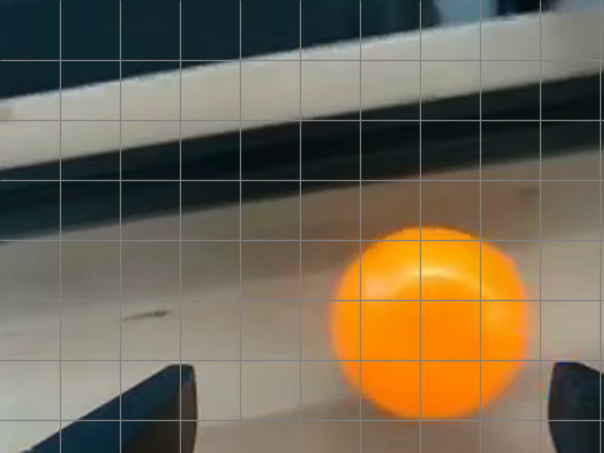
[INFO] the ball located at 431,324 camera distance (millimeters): 163
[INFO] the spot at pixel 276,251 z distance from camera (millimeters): 212
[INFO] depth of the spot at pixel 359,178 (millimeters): 206
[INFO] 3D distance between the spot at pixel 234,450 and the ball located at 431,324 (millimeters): 85
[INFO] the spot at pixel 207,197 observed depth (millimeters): 209
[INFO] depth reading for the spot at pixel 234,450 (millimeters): 209
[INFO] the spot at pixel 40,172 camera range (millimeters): 212
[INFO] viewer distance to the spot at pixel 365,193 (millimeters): 211
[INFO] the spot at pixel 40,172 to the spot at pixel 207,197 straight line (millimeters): 53
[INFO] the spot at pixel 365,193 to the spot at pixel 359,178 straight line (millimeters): 7
